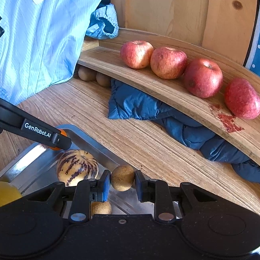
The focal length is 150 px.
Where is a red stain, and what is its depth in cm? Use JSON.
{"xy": [226, 119], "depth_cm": 18.4}
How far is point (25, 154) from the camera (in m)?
0.21
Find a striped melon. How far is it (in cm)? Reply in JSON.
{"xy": [78, 166], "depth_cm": 15.4}
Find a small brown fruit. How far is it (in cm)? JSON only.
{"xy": [122, 177], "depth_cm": 13.2}
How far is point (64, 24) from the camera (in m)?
0.27
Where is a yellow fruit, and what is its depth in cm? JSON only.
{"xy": [1, 195], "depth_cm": 12.4}
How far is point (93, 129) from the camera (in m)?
0.26
